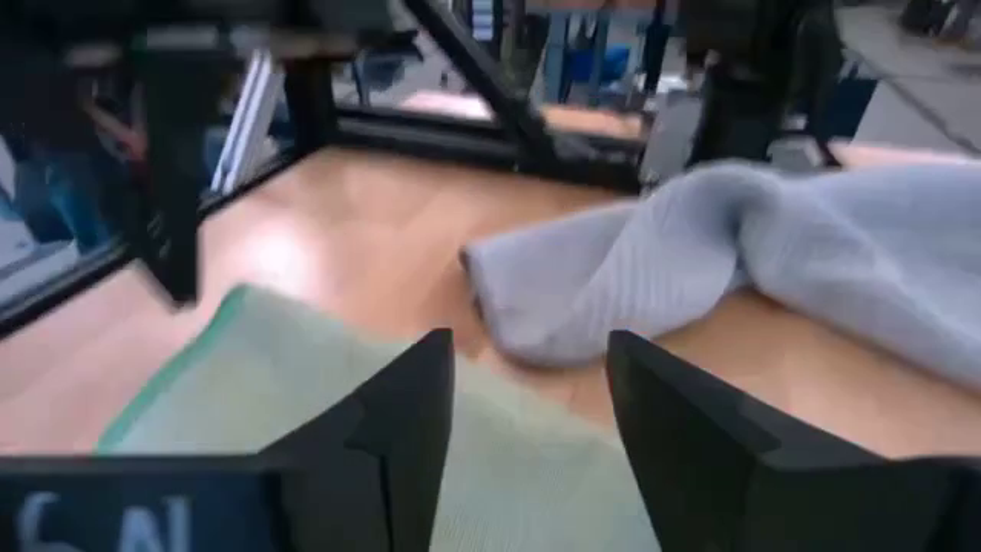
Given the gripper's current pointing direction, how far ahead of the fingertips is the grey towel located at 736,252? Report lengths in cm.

17

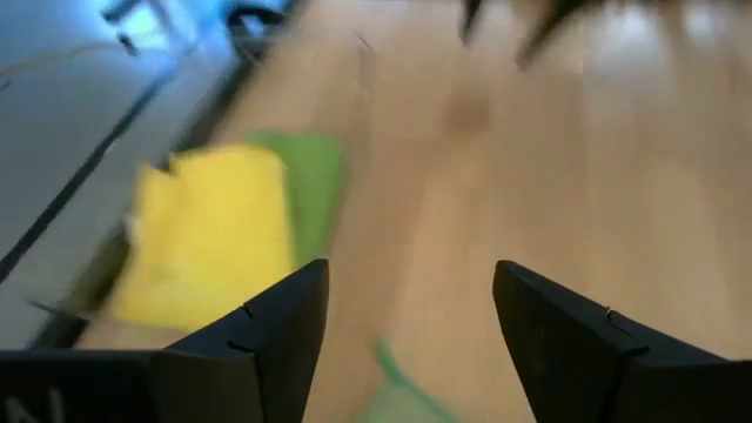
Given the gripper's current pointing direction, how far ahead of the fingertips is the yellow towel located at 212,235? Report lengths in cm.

15

